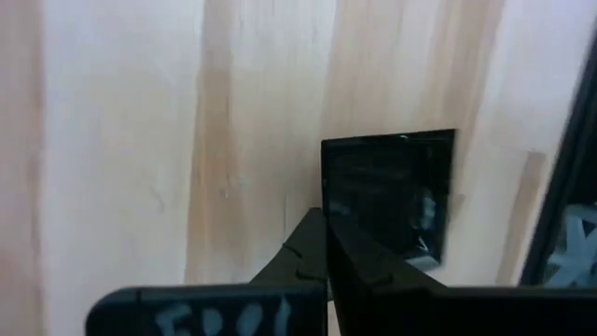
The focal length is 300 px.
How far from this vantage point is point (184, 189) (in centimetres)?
12.8

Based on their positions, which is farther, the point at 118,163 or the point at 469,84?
the point at 469,84

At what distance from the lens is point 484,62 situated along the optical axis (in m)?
0.172

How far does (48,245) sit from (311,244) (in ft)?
0.344

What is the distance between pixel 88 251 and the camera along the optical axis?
4.66 inches

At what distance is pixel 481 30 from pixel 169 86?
16.7cm

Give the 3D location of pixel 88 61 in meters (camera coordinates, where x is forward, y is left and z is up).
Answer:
(0.107, 0.076, 0.039)

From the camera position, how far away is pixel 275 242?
149mm

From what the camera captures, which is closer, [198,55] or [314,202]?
[198,55]

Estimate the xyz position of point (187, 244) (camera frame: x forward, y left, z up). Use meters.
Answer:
(0.133, 0.050, -0.032)

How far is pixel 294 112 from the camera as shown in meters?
0.140

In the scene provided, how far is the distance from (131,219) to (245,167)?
0.051 m

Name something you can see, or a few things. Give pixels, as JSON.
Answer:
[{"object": "square plate", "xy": [392, 190]}]

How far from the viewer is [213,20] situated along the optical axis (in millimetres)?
120

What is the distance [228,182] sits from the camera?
0.442 feet

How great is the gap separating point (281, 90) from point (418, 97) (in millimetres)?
75

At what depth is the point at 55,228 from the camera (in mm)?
113
